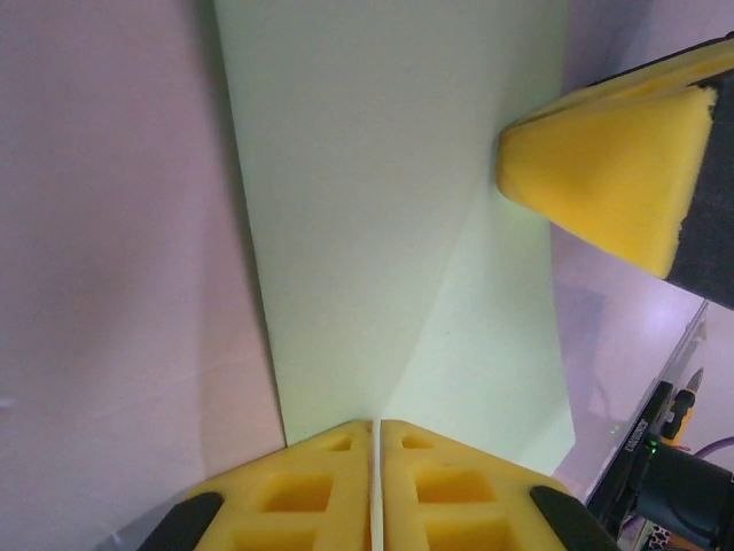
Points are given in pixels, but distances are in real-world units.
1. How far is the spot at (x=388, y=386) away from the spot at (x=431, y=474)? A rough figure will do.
Best guess: 1 in.
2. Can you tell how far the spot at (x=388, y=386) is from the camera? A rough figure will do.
Depth: 4 in.
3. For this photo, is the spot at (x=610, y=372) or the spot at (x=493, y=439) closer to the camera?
The spot at (x=493, y=439), by the look of it.
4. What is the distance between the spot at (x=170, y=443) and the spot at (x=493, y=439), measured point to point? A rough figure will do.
I get 5 in.
